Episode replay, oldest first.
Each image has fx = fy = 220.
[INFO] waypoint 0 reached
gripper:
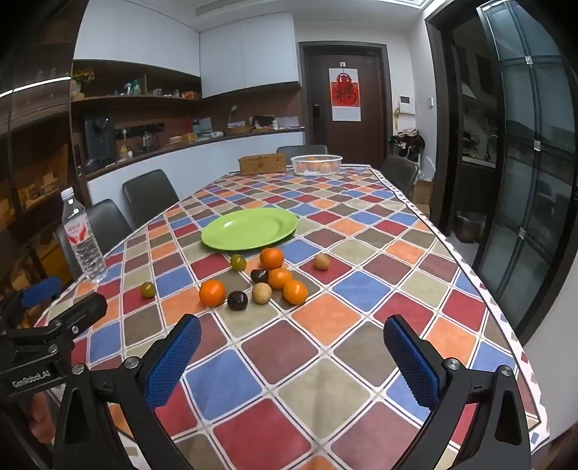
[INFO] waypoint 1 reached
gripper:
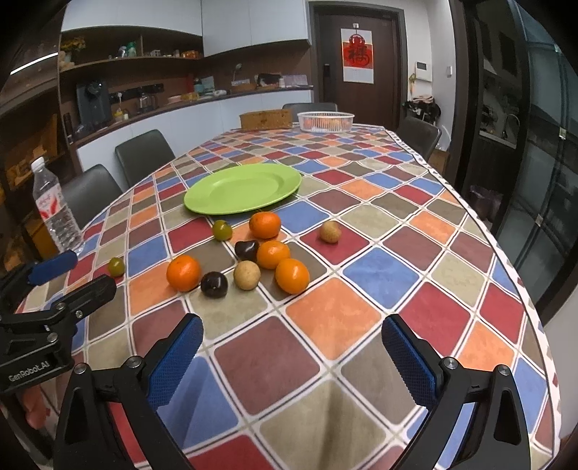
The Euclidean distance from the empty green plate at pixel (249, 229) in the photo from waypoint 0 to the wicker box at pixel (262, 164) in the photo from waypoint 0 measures 74.6 centimetres.
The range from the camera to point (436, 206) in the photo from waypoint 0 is 178.2 centimetres.
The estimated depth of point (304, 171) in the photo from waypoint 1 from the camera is 47.4 centimetres.
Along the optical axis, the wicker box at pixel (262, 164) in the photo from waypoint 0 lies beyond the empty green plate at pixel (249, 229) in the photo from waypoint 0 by 62.0 centimetres.
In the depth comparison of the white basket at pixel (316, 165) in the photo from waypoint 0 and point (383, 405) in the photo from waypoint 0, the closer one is point (383, 405) in the photo from waypoint 0.
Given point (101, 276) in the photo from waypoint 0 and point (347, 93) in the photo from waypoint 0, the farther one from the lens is point (347, 93) in the photo from waypoint 0.
